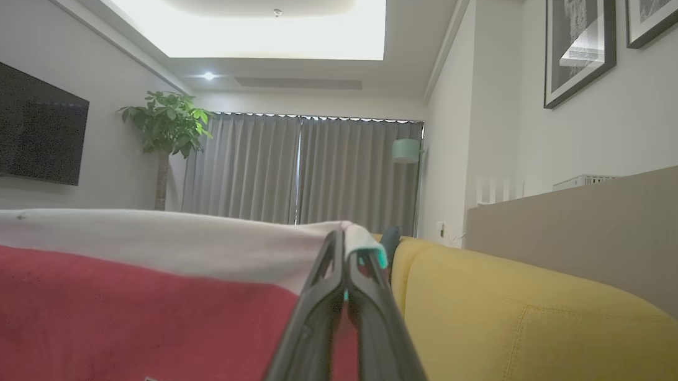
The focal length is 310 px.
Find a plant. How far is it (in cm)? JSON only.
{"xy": [171, 122], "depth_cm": 313.6}
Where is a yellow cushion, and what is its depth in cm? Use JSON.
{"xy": [537, 340], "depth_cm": 41.4}
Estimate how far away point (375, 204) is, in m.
3.810
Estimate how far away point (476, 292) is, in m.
0.588
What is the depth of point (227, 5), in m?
2.449
